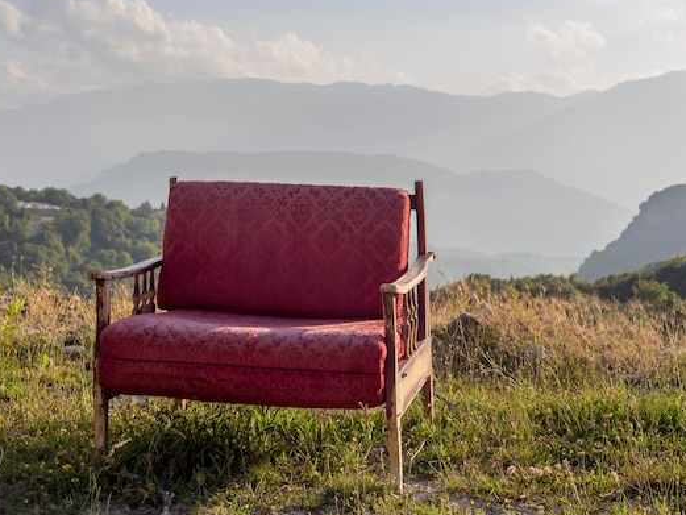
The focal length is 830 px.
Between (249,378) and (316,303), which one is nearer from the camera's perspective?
(249,378)

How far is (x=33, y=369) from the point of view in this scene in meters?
5.40

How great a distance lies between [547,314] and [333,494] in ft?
12.2

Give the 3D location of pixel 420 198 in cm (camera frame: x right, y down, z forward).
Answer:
(40, -31, 431)

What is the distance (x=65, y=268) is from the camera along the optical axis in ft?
117

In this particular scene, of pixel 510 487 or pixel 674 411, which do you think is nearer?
pixel 510 487

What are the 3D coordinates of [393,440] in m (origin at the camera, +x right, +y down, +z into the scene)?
(0.21, 0.76, 3.44)

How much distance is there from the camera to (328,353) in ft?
11.2

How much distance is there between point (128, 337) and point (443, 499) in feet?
4.94

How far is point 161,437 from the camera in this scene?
3.79 metres

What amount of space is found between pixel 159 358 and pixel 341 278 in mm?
1061

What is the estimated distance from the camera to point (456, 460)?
3.83 meters

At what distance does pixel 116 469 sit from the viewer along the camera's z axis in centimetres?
369

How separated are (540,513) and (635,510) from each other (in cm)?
37

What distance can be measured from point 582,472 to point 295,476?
123 cm

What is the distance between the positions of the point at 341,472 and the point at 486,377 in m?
2.06

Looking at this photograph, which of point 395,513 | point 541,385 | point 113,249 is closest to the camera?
point 395,513

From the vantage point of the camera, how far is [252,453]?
3792 mm

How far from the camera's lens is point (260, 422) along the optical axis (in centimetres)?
398

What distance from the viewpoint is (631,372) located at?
17.9 ft

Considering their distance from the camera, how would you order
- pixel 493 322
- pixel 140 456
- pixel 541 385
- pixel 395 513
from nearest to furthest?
pixel 395 513 → pixel 140 456 → pixel 541 385 → pixel 493 322

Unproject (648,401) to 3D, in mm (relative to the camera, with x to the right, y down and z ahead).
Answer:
(1532, 720, 4149)

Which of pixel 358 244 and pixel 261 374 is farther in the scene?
pixel 358 244
